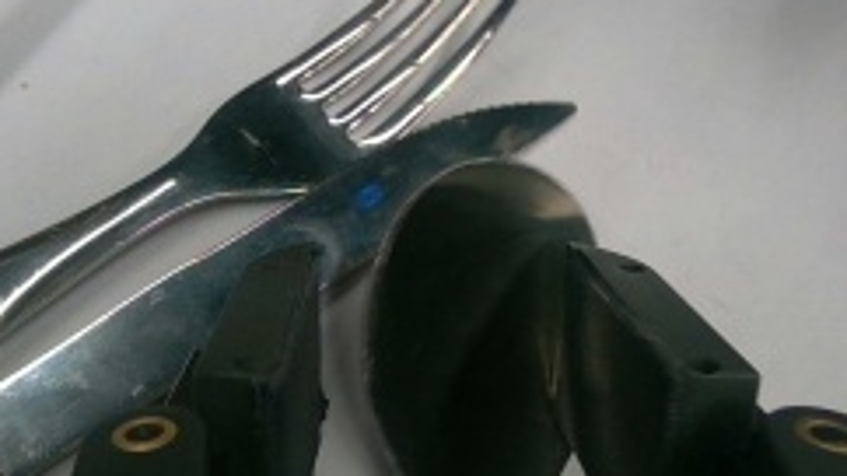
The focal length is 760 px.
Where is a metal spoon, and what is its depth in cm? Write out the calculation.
Location: (463, 323)
Edges: (375, 409), (556, 427)
Size in the image = sqrt((556 - 375)**2 + (427 - 409)**2) = 182 px
Physical size ~ 2.2 cm
Distance = focal length * physical size / size in the image = 760 * 2.2 / 182 = 9.2 cm
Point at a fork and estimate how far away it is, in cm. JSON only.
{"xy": [351, 92], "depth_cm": 13.3}
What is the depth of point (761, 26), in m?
0.157
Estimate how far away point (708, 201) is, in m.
0.134
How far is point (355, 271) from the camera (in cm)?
11.7
